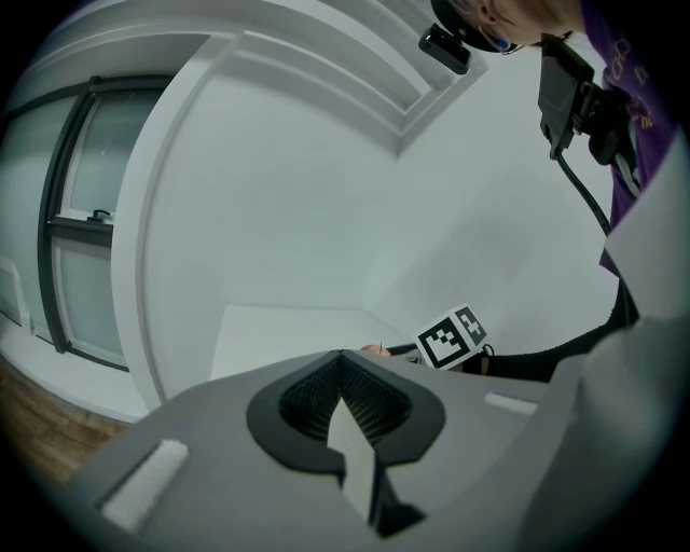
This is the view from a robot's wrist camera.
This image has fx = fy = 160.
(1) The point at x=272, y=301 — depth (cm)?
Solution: 59.7 cm
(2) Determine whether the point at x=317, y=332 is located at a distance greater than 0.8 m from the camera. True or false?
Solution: False
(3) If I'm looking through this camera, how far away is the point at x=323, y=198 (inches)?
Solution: 24.3 in
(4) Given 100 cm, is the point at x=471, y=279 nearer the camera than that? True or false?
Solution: True
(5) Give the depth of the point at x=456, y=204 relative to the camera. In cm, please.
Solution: 49.8 cm
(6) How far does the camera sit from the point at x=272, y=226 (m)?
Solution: 0.543 m
